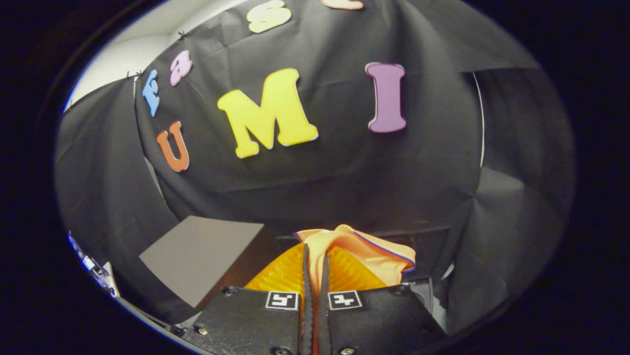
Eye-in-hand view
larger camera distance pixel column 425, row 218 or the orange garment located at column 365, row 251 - pixel column 425, row 218
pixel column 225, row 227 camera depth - 0.43 metres
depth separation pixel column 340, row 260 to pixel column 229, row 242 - 0.24 metres
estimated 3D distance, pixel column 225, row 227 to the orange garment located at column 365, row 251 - 0.42 metres
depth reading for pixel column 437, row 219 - 0.61 metres
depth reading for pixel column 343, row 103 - 0.51 metres
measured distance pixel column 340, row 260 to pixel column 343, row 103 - 0.53 metres
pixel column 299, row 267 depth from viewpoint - 0.10 metres
